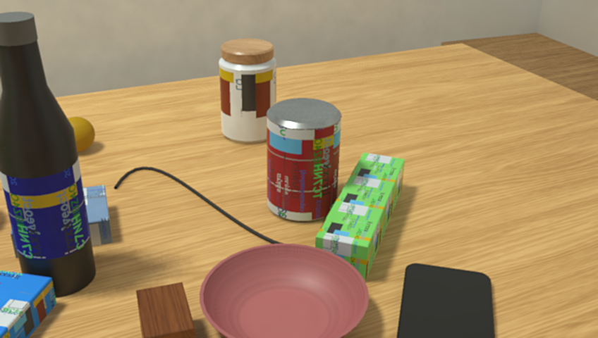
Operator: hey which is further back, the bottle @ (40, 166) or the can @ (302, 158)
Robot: can
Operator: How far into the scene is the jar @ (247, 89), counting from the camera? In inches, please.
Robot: 30.7
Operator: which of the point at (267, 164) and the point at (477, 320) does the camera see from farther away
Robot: point at (267, 164)
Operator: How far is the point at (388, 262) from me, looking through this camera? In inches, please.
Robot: 23.5
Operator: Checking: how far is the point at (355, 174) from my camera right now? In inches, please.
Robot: 26.3
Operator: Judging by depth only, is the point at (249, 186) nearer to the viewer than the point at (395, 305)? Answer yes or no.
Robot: No.
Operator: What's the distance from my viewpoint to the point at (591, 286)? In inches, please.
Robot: 22.5
